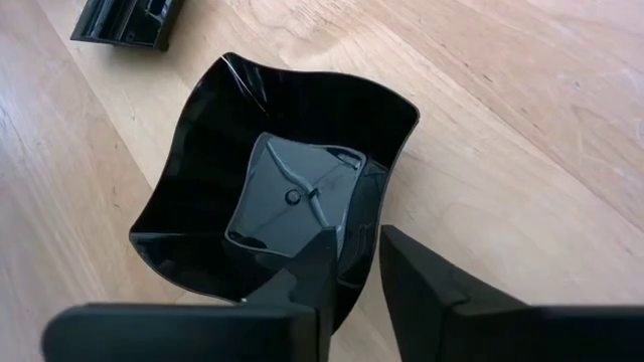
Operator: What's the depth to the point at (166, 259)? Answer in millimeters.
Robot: 118 mm
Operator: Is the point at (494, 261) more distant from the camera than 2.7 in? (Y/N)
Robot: Y
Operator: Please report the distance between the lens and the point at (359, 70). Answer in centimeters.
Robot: 15.2 cm
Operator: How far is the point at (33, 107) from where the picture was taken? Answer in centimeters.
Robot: 20.2 cm
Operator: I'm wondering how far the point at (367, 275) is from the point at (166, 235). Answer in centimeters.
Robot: 7.8 cm
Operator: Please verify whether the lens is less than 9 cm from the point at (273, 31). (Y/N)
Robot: N
